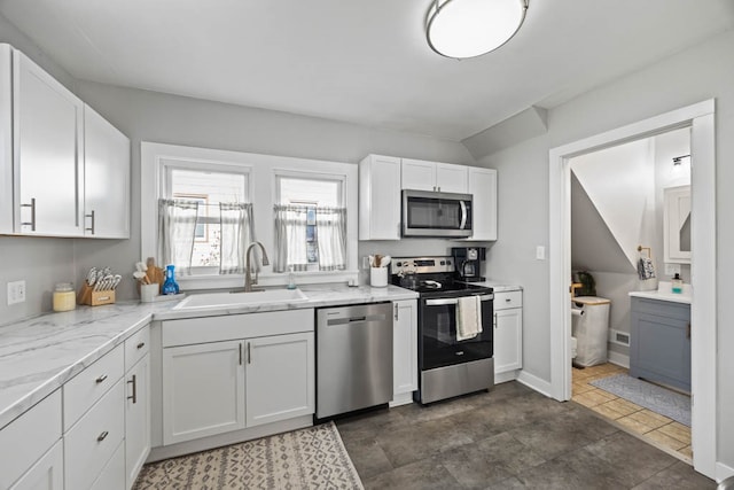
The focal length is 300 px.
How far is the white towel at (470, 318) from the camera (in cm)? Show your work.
Opposite edges: (467, 296), (469, 339)
Physical span ≈ 37.0 cm
Span in pixels = √((469 - 467)² + (339 - 296)²) = 43 px
Depth = focal length · physical span / span in pixels = 300 · 37.0 / 43 = 258.1 cm
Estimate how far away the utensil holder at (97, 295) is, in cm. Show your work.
Opposite edges: (79, 293), (115, 301)
Physical span ≈ 24.6 cm
Span in pixels = √((115 - 79)² + (301 - 293)²) = 37 px
Depth = focal length · physical span / span in pixels = 300 · 24.6 / 37 = 199.5 cm
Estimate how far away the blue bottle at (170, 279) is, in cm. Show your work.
Opposite edges: (169, 264), (171, 294)
Physical span ≈ 22.9 cm
Span in pixels = √((171 - 169)² + (294 - 264)²) = 30 px
Depth = focal length · physical span / span in pixels = 300 · 22.9 / 30 = 229.0 cm
